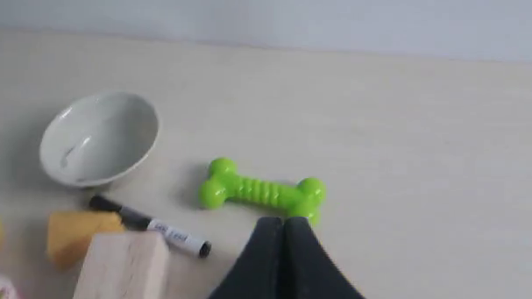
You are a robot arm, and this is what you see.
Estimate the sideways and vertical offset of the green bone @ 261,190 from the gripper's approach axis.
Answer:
1.7 centimetres left, 14.9 centimetres down.
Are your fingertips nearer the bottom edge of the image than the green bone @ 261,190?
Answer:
Yes.
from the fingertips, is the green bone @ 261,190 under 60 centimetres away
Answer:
Yes.
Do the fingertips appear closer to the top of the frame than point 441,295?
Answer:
Yes.
